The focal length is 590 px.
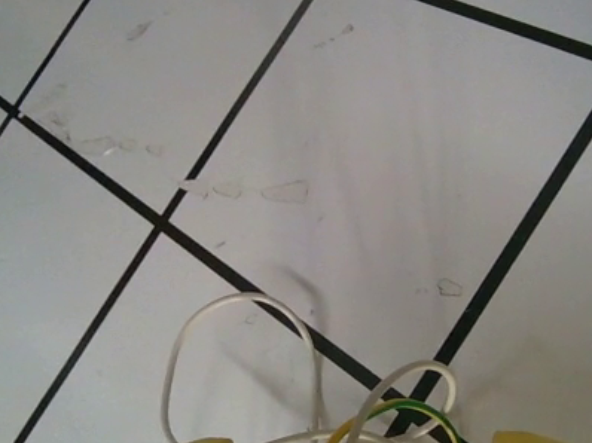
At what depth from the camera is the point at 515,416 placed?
126 mm

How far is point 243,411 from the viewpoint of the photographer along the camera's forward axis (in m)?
0.158

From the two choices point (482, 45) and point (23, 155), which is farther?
point (23, 155)

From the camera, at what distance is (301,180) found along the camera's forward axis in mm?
173

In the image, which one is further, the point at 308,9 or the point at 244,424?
the point at 308,9

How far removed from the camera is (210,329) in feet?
0.562

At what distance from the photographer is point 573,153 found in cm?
13.9

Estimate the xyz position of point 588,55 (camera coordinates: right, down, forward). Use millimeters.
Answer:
(74, -42, 144)

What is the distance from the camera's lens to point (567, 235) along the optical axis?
133 millimetres

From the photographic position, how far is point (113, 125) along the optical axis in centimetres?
21.7

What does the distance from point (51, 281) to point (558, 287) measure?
16.3 cm

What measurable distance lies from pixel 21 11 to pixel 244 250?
0.559ft

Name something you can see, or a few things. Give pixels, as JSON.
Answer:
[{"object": "cables", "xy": [384, 408]}]

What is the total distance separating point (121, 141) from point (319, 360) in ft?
0.363

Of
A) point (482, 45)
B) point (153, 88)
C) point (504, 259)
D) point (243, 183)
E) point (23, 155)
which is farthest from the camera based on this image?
point (23, 155)

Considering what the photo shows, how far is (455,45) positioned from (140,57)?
0.118m

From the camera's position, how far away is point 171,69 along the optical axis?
0.213 metres

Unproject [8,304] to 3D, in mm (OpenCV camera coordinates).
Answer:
(-101, 29, 214)
